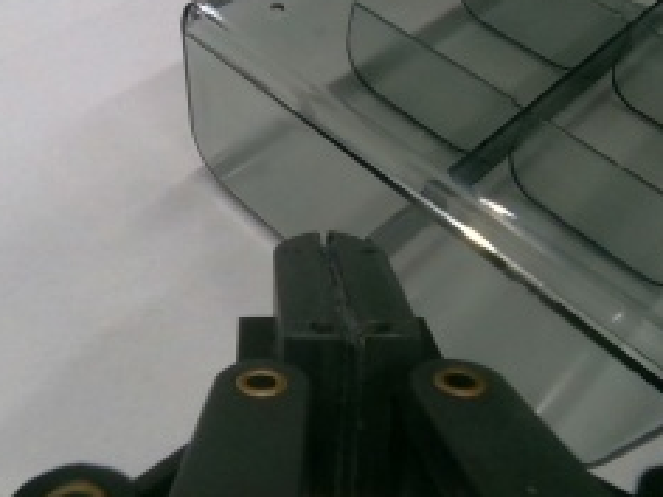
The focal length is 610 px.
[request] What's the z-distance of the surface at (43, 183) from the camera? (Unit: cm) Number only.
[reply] 15.8
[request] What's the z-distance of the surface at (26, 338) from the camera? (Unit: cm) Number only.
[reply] 13.2
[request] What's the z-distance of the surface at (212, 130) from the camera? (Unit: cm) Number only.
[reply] 15.1
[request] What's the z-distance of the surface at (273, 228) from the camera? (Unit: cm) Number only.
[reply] 16.0
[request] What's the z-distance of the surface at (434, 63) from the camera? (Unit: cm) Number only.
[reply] 20.9
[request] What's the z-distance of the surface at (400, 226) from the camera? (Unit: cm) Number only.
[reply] 12.1
